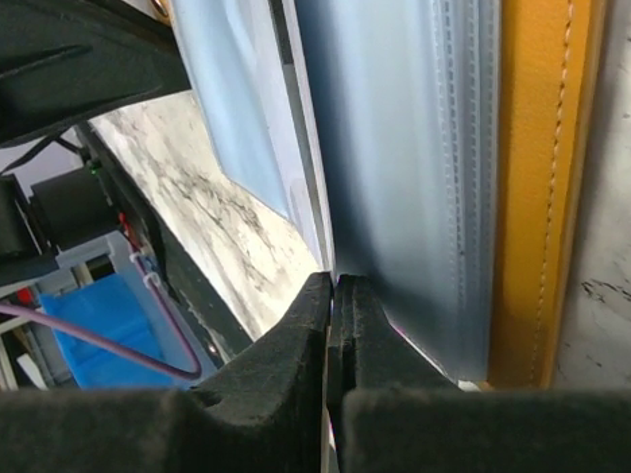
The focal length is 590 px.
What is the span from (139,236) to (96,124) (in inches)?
4.03

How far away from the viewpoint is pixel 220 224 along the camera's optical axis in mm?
293

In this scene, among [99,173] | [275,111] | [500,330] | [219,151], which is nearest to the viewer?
[500,330]

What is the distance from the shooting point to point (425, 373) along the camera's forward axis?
0.269 ft

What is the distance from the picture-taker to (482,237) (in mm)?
104

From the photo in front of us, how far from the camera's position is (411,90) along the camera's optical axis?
98mm

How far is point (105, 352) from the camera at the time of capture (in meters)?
0.84

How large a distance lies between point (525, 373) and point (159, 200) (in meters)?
0.33

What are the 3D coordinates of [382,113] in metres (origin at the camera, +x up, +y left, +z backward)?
(0.023, -0.013, -0.108)

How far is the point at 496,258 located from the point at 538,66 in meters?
0.04

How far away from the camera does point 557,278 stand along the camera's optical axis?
0.317 ft

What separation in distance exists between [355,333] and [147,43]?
141mm

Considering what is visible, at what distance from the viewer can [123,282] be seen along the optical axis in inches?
35.61

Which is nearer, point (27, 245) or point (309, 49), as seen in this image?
point (309, 49)

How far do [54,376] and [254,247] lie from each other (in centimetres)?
261.6

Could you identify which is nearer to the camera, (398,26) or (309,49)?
(398,26)

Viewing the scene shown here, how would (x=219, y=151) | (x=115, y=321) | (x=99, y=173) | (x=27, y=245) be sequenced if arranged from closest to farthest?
(x=219, y=151) → (x=27, y=245) → (x=99, y=173) → (x=115, y=321)

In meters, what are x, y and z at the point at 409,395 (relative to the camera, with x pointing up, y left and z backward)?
(-0.009, -0.005, -0.034)

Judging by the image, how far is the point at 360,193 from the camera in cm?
12.6

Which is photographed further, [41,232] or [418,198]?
[41,232]

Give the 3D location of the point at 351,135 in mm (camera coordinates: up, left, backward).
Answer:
(21, -8, -120)

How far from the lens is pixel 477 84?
0.09 m

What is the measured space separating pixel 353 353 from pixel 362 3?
0.06 metres
